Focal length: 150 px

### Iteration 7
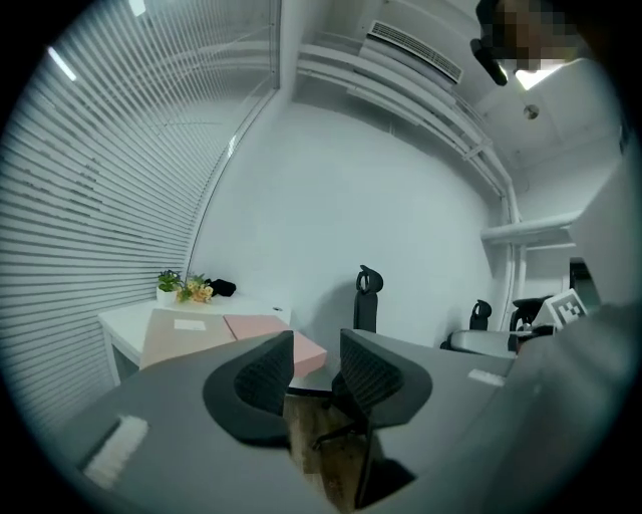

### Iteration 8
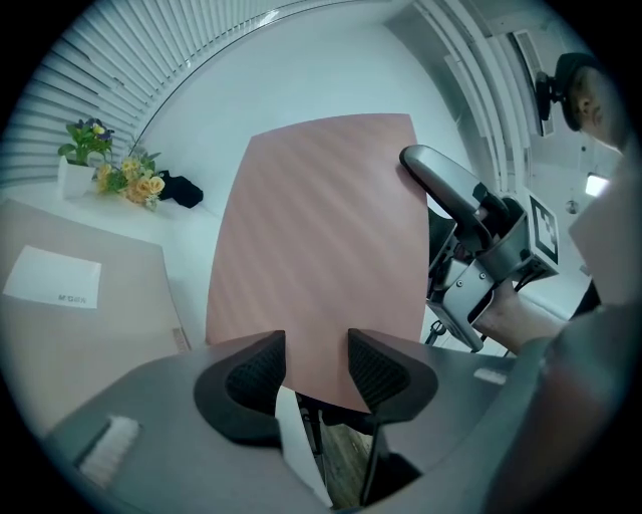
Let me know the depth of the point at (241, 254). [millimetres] 133 millimetres
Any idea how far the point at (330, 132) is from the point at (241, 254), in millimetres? 153 millimetres
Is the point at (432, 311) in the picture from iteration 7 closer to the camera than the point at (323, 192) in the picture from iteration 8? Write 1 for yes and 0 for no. 0
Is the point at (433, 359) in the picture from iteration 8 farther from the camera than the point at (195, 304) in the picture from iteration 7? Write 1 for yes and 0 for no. 0
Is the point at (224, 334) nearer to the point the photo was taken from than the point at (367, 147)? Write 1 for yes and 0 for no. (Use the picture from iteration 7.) 1
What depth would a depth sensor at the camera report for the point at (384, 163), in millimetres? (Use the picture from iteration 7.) 1277 millimetres
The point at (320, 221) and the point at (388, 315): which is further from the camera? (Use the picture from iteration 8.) the point at (320, 221)
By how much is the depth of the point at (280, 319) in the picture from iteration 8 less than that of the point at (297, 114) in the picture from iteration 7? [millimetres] 1049 millimetres
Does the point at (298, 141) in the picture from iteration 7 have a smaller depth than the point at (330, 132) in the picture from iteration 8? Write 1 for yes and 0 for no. 0
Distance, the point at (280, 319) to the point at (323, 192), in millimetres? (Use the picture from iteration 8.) 113 millimetres
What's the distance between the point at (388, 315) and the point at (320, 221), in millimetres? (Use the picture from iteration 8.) 90 millimetres
